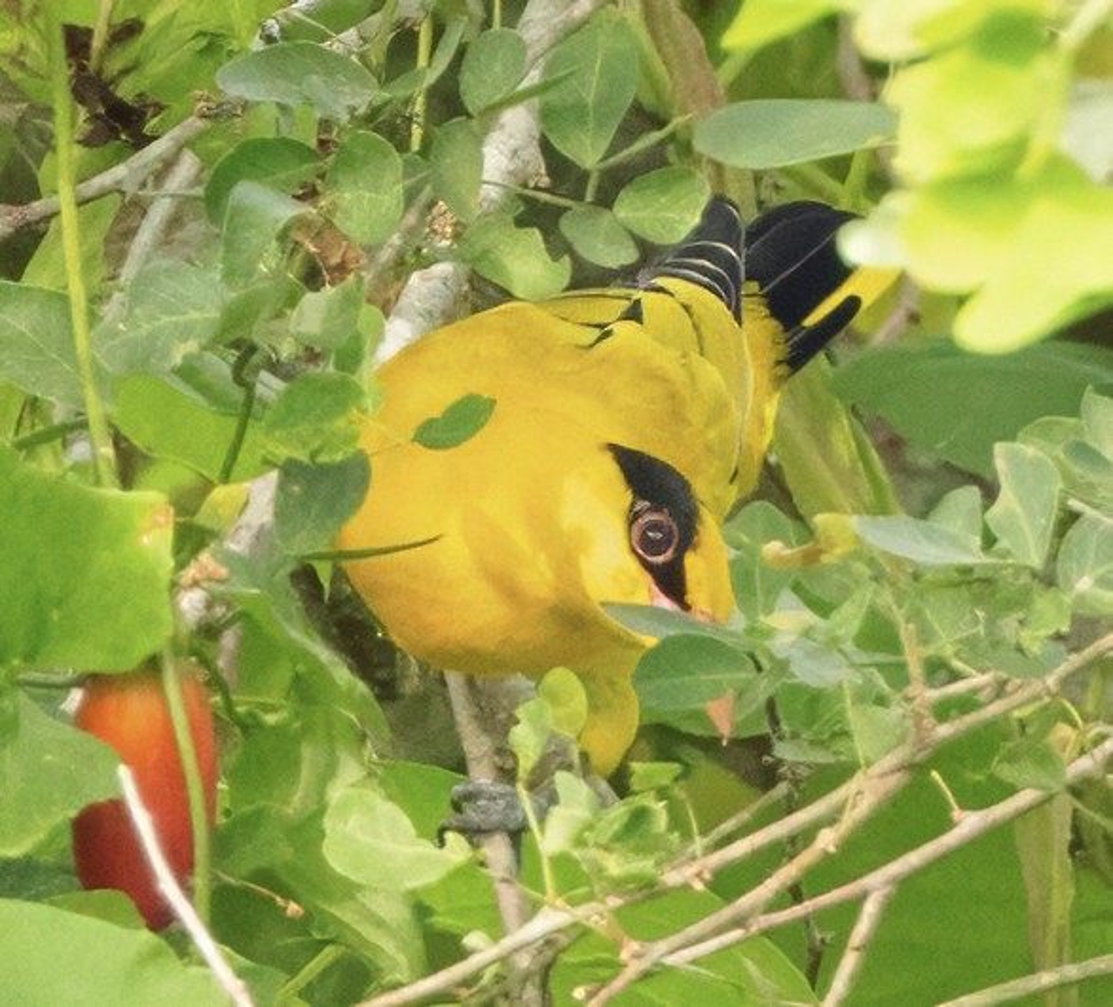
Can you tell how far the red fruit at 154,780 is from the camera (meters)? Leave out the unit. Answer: 0.452
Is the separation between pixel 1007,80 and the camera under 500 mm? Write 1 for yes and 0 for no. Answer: 1
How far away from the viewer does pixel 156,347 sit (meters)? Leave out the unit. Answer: 0.457
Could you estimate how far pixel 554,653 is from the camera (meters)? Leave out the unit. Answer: 0.657
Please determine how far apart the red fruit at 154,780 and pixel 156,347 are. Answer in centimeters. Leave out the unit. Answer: 7.6
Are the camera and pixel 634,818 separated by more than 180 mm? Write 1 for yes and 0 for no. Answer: 1
